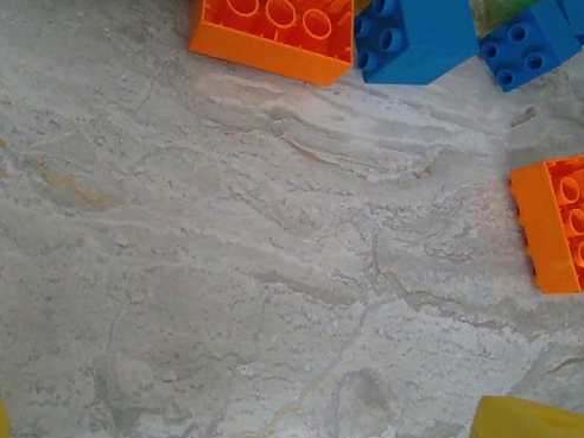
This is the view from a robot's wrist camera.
Operator: If the image were rotated by two quarter turns, would the larger blue plastic brick @ (x=414, y=32) sit on the left or right?
Robot: left
Operator: If someone pokes the right side of the smaller blue plastic brick @ (x=533, y=42) from the camera's perspective, does it slide farther or closer with respect to the larger blue plastic brick @ (x=414, y=32)?
Robot: closer
Operator: If the wrist turned the camera toward the smaller blue plastic brick @ (x=533, y=42), would it be turning left or right?
Robot: right
